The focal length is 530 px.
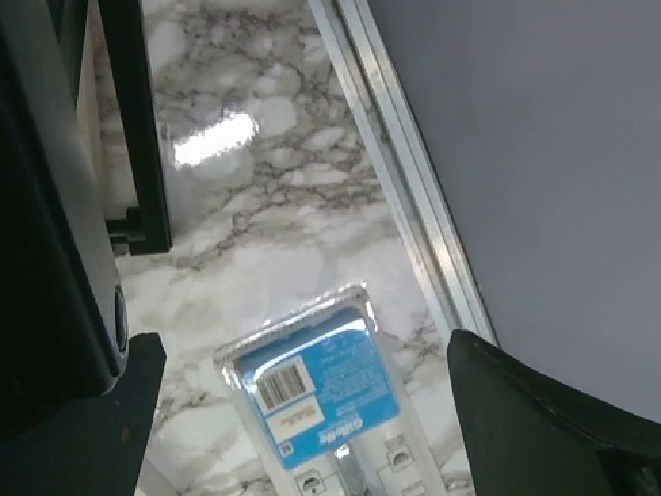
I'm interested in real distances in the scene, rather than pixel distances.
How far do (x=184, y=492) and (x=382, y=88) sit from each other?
27.8cm

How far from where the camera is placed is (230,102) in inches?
12.00

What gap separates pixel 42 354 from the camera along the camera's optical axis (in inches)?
3.28

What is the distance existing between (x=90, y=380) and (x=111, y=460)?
0.032m

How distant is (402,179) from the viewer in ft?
1.110

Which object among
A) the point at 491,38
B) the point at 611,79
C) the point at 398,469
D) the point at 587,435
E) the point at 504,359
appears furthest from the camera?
the point at 398,469

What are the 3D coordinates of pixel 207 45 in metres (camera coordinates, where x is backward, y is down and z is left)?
(-0.298, -0.112, 0.068)

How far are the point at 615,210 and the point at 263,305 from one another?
195mm

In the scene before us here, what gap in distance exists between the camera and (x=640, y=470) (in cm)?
6.0

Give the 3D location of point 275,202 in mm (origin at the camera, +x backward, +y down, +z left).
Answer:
(-318, -27, 33)

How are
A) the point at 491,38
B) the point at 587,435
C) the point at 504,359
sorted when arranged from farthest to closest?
1. the point at 491,38
2. the point at 504,359
3. the point at 587,435

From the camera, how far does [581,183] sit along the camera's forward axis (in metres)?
0.253

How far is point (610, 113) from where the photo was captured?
0.221 m

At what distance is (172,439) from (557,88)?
0.930 feet

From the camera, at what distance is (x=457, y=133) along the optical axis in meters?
0.323

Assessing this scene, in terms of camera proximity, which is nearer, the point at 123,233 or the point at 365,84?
the point at 123,233

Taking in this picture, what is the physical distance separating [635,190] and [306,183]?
17.3cm

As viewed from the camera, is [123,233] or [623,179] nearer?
[623,179]

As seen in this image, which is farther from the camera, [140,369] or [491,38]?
[491,38]

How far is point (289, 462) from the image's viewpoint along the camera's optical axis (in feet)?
1.027

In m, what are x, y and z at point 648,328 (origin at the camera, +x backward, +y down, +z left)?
(-0.258, 0.039, -0.155)

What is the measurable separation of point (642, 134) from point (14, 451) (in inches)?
9.05

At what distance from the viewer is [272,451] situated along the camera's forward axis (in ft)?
1.038
